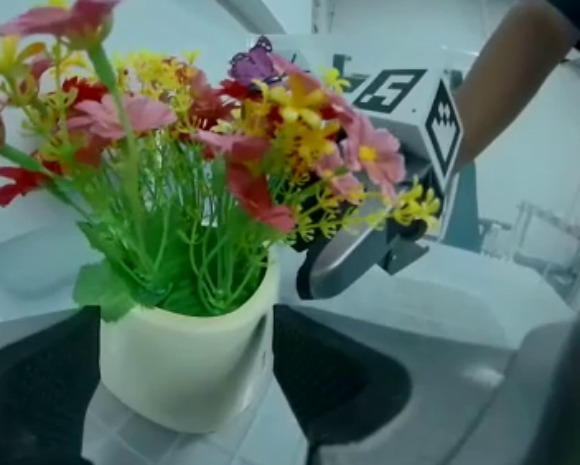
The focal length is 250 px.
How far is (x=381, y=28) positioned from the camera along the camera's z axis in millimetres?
2264

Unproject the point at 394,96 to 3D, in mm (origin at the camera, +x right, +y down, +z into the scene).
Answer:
(81, -93, 171)

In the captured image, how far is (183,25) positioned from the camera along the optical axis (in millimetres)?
604

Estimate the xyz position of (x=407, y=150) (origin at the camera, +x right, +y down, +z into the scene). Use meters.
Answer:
(0.084, -0.053, 0.173)

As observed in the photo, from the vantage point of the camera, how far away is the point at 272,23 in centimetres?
105.8

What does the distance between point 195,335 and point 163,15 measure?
0.869 metres

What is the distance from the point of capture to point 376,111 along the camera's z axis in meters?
0.175

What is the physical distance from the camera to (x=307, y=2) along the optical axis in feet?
4.874

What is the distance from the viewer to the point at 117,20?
375 mm

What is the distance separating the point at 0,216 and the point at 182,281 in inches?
12.08

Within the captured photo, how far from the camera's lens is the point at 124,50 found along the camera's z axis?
0.417 meters

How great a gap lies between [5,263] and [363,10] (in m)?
3.390

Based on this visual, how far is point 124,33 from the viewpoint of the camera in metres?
0.407

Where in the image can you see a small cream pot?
(185, 355)

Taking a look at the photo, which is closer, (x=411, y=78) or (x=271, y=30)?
(x=411, y=78)

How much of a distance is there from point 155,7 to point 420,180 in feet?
2.694
